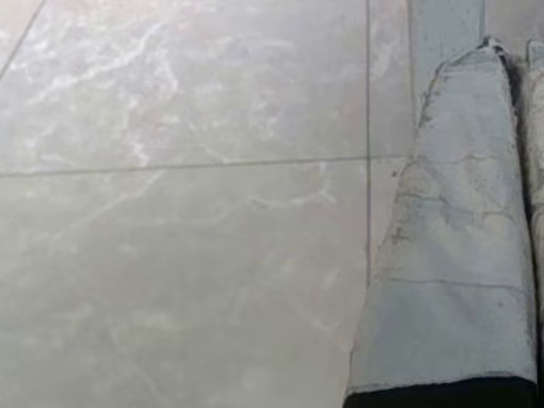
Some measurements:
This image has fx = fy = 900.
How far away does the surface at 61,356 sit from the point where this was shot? about 108.4 cm
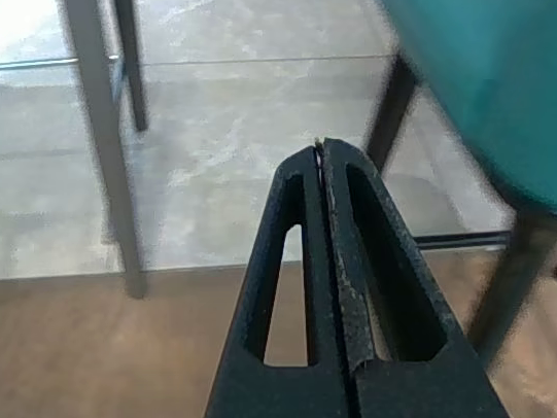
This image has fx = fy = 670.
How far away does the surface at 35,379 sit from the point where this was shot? about 92.5 cm
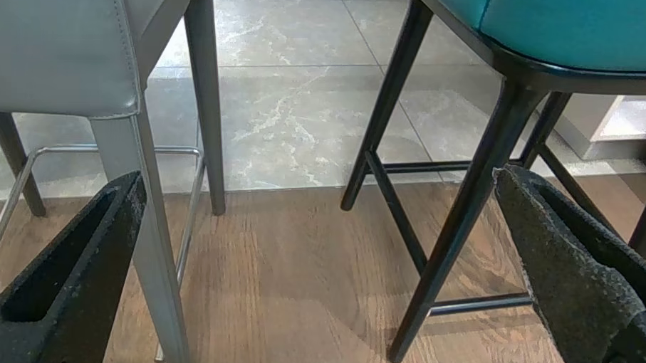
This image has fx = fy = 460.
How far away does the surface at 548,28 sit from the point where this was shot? about 43.4 cm
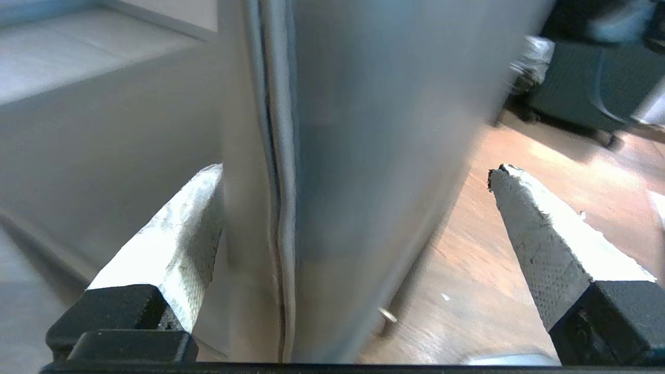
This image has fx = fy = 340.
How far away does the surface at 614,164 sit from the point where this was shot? about 153.9 cm
